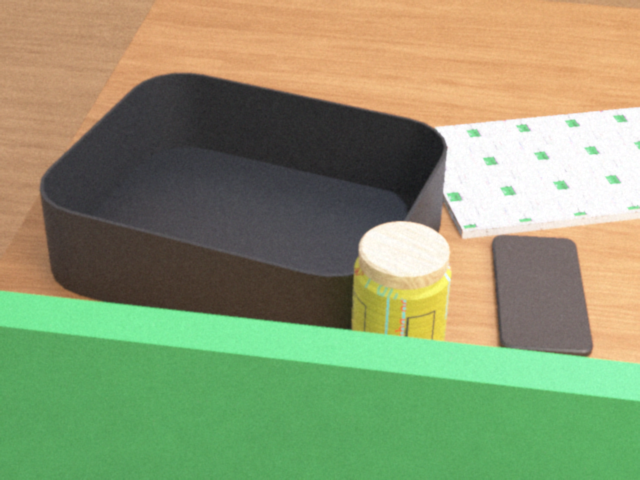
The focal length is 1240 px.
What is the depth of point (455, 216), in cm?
111.0
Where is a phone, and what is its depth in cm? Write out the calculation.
Position in the image: (540, 295)
Opposite edges: (496, 299), (584, 292)
Apparent size = √((584 − 496)² + (299 − 292)²) = 88 px
Physical size ≈ 7.4 cm
Depth = focal length × physical size / apparent size = 1240 × 7.4 / 88 = 104.3 cm
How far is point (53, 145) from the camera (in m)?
2.508
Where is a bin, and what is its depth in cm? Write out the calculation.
Position in the image: (234, 199)
Opposite edges: (43, 175), (440, 220)
Apparent size = √((440 − 43)² + (220 − 175)²) = 400 px
Physical size ≈ 33.7 cm
Depth = focal length × physical size / apparent size = 1240 × 33.7 / 400 = 104.5 cm
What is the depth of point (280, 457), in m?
0.480
